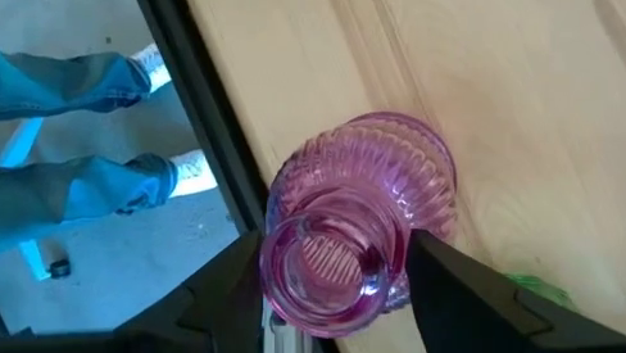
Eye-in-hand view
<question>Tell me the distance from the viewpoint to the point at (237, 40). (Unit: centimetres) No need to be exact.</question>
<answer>approximately 22 centimetres</answer>
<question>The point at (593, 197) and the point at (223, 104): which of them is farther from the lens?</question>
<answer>the point at (223, 104)</answer>
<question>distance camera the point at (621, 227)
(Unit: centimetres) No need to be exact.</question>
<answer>approximately 19 centimetres</answer>
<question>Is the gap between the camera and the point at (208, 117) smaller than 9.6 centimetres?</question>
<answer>no</answer>
